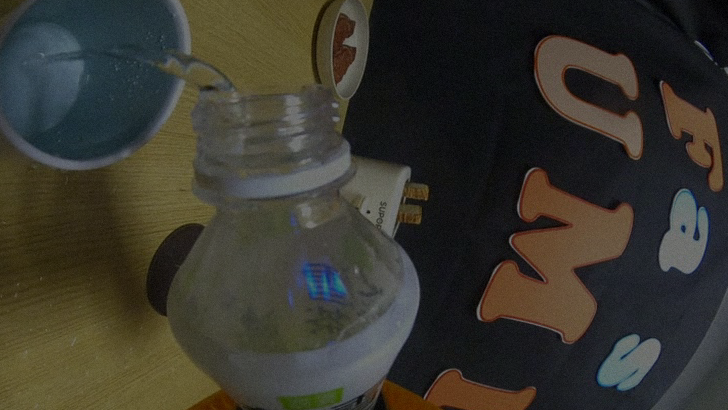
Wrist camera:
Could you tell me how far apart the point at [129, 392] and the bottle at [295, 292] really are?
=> 0.346 metres.
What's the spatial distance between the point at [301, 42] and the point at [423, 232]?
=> 0.452 metres.
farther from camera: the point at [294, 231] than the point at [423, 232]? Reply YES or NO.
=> NO.
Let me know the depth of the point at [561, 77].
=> 0.608 metres.
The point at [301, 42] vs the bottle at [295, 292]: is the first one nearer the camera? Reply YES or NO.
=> NO.
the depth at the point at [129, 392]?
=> 0.234 metres.
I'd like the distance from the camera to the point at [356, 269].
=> 0.074 metres.
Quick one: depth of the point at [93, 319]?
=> 0.197 metres.
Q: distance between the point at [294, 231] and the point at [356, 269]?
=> 0.017 metres.
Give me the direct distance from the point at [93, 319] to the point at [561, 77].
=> 0.906 metres.
